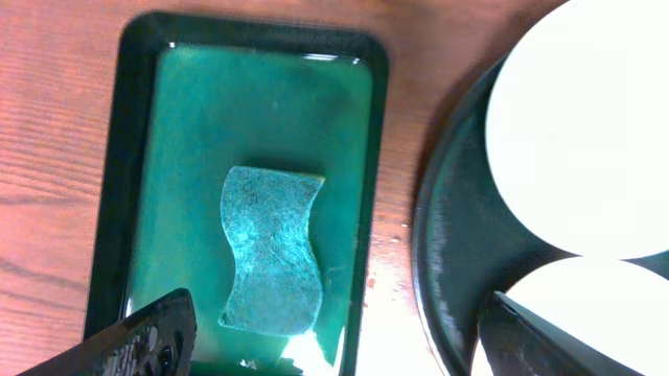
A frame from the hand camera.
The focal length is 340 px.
more remote of the point at x=157, y=331 and the point at x=79, y=202 - The point at x=79, y=202.
the point at x=134, y=295 depth (from camera) - 26.6cm.
the point at x=33, y=31 distance from viewpoint - 27.7cm.
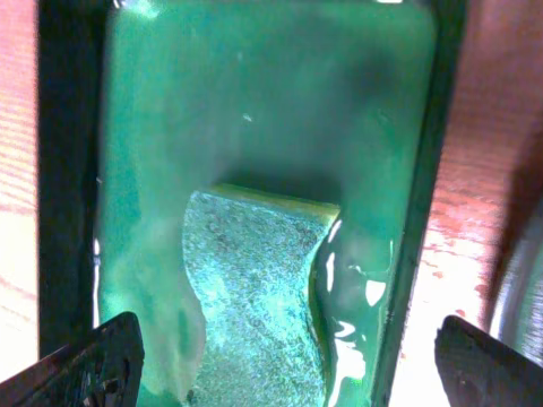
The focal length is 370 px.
more remote of the point at x=347, y=141 and the point at x=11, y=216 - The point at x=11, y=216.
the point at x=112, y=51 depth (from camera) - 21.0cm.
the point at x=306, y=156 distance from viewpoint - 18.0cm.
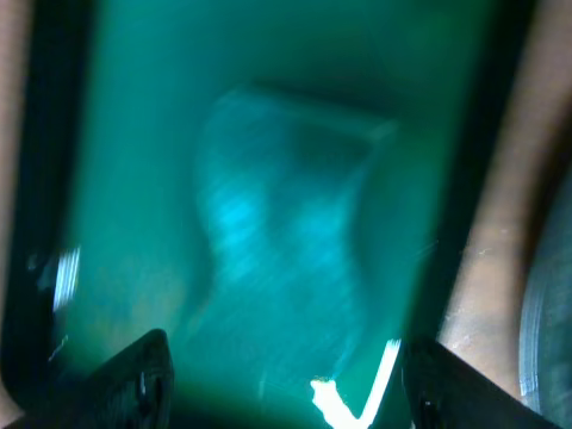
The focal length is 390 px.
the point at x=129, y=36 depth (from camera) - 18.3cm.
the point at x=551, y=271 distance from viewpoint - 16.4cm.
